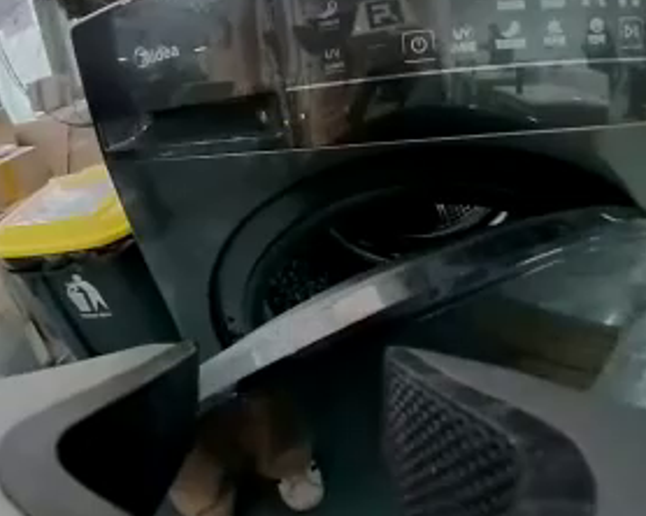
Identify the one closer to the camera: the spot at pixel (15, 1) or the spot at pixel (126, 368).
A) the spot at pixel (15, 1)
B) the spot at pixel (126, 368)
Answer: B)
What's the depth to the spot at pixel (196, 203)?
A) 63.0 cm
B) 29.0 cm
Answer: B)
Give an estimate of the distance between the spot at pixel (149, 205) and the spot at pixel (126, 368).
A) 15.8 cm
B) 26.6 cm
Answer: B)
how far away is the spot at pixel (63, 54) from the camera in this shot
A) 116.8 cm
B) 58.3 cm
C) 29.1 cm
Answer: A)
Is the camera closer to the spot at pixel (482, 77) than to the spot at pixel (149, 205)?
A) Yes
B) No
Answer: A)
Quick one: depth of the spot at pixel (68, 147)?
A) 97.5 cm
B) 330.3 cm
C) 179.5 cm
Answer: A)
